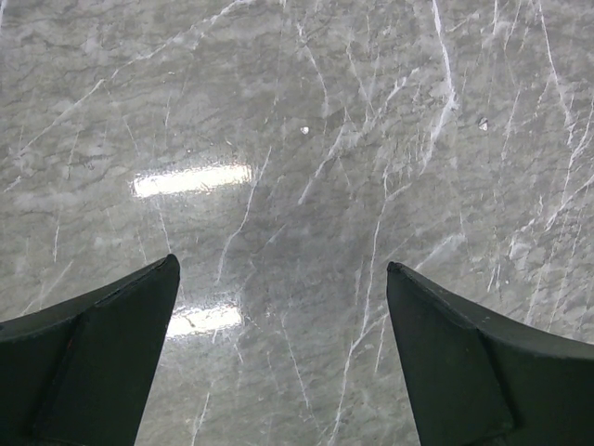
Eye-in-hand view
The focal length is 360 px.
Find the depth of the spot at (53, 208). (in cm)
30.6 centimetres
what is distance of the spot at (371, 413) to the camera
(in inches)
14.3 inches
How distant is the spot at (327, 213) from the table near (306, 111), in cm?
9.4 centimetres
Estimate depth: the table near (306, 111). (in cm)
32.8 centimetres
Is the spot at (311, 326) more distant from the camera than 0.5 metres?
no
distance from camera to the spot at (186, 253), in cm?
32.4 centimetres
